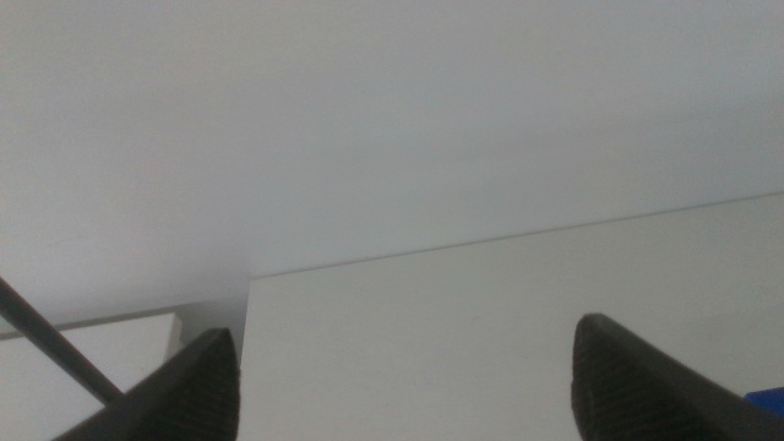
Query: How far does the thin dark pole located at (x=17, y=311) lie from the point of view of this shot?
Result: 0.441 m.
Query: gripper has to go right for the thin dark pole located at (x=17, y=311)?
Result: No.
